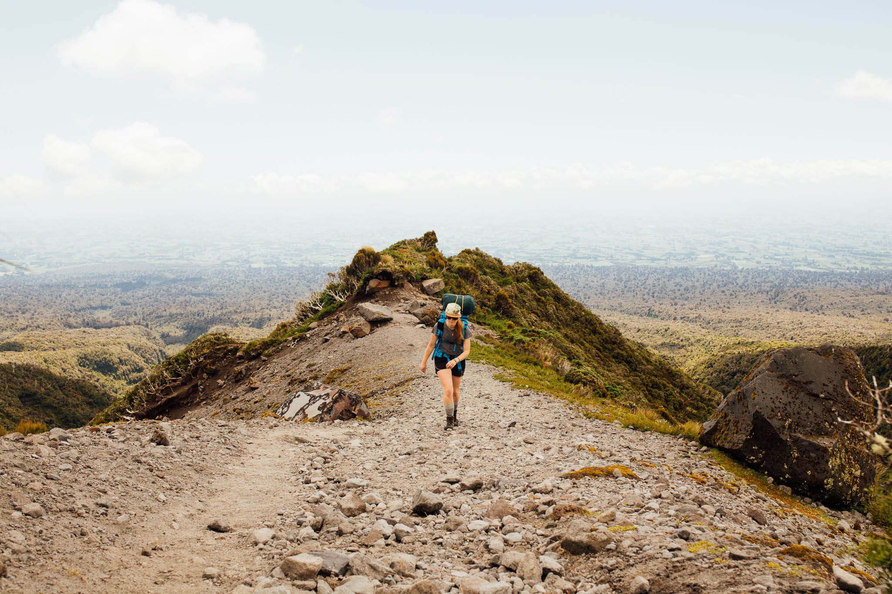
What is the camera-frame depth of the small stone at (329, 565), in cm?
391.6
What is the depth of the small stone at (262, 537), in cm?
467.2
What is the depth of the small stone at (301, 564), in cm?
377.7
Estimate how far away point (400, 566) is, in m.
4.016
